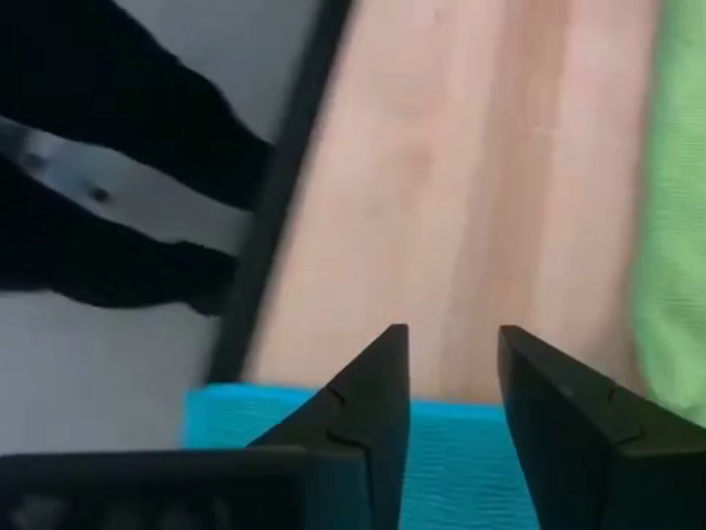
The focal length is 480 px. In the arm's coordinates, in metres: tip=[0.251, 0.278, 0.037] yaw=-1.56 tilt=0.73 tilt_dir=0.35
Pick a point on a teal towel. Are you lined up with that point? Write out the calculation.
Teal towel: pixel (462, 486)
Spot straight below the gripper: (497, 368)
Offset right in the image ≈ -0.010 m
Offset up in the image ≈ -0.034 m
Image right, in the arm's axes = (cos(yaw), sin(yaw)) = (cos(-1.56), sin(-1.56)) = (0.011, -1.000)
Image up, in the arm's axes = (-sin(yaw), cos(yaw)) = (1.000, 0.011)
Move = offset right × image right + offset up × image up = -0.010 × (0.011, -1.000) + (-0.034) × (1.000, 0.011) = (-0.034, 0.010) m
New position = tip + move = (0.251, 0.278) + (-0.034, 0.010) = (0.217, 0.288) m
Distance to move = √((-0.034)² + 0.010²) = 0.035 m
Lined up (within 0.02 m)? 0.035 ≥ 0.02, so no
